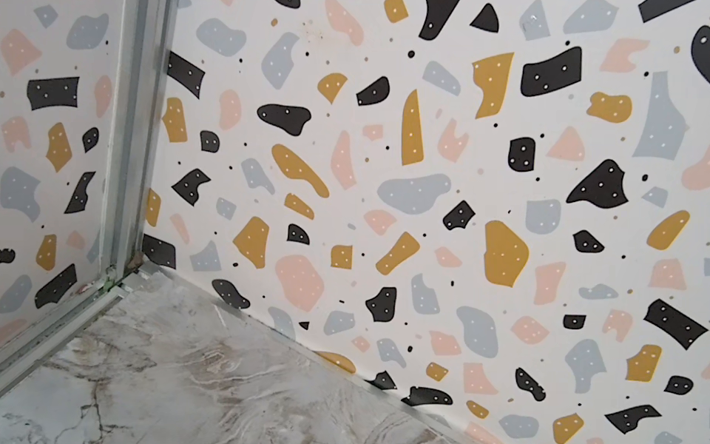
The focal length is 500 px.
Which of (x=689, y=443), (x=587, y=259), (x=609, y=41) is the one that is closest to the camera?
(x=609, y=41)

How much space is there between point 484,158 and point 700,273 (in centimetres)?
20.2

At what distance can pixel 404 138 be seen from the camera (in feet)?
1.50

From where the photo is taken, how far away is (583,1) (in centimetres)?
39.6

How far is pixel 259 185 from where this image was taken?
19.89 inches

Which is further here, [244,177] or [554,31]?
[244,177]

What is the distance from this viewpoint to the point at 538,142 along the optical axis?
17.08 inches

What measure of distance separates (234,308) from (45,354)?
0.20 meters

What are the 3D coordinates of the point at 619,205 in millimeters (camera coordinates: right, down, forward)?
(217, -8, 437)

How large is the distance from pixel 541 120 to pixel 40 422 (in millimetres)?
452

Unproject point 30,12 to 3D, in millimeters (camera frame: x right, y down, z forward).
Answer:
(-227, -133, 358)

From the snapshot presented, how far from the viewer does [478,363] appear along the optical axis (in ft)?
1.70

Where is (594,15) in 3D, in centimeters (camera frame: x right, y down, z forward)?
(16.9, -13.3, 39.7)

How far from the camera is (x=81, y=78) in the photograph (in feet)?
1.39

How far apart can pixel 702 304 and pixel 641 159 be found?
0.14m

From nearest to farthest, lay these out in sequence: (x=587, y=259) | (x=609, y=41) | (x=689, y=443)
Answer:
(x=609, y=41) → (x=587, y=259) → (x=689, y=443)

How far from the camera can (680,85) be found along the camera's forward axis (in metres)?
0.40

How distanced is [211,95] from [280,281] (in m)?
0.19

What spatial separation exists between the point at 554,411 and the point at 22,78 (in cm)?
55.5

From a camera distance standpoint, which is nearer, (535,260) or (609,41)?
(609,41)

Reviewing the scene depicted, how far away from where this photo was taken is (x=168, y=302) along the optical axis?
1.661 ft

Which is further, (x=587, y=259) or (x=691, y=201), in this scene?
(x=587, y=259)

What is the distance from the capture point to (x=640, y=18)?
0.39m
